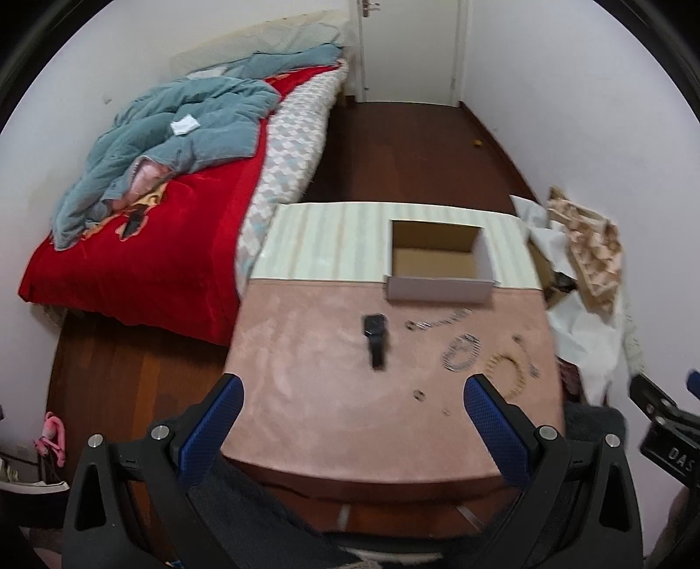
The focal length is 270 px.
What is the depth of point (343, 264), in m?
0.497
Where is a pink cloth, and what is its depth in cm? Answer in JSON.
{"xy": [306, 394], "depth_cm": 38.3}
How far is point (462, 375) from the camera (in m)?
0.381
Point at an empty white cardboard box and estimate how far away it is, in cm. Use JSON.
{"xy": [437, 268], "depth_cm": 48.1}
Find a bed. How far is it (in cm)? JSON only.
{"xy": [152, 218], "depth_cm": 54.7}
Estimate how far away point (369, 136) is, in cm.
158.5
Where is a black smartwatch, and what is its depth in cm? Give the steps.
Pixel: (375, 339)
Opposite edges: (374, 314), (378, 370)
Apparent span = √((378 − 374)² + (370 − 314)²) = 56 px
Real span ≈ 8.5 cm
Depth = focal length × real span / apparent span = 270 × 8.5 / 56 = 41.0 cm
